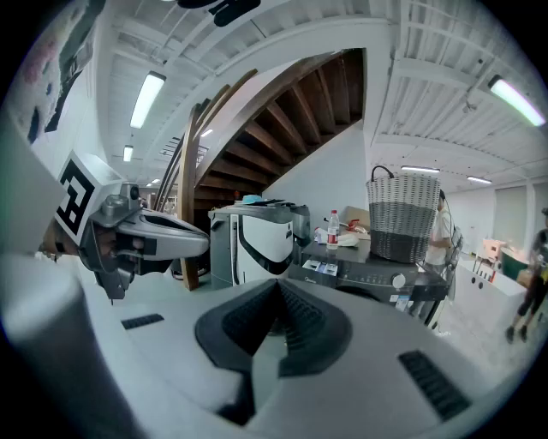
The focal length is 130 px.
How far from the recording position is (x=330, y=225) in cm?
71.0

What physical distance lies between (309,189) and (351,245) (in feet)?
4.612

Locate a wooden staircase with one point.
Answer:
[282, 129]

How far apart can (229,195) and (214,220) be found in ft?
3.652

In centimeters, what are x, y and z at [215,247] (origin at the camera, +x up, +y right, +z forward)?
(-26.0, -52.5, 101.9)

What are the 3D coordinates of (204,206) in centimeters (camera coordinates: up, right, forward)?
(15.6, -108.4, 176.5)

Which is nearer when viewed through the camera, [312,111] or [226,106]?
[226,106]

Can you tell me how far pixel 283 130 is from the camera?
1.287 metres

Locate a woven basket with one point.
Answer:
[402,215]

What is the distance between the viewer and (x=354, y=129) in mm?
1604

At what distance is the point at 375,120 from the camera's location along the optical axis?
1.269 metres

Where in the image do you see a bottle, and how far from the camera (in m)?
[333, 231], 0.692 m

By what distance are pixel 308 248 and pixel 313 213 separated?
4.511 feet

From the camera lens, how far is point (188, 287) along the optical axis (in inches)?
51.49

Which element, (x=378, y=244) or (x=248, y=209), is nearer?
(x=378, y=244)

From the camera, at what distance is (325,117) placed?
1361 millimetres

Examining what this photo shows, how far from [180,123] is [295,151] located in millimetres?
2012

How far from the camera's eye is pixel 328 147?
71.12 inches

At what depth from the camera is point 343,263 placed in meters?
0.545

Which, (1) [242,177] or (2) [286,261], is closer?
(2) [286,261]
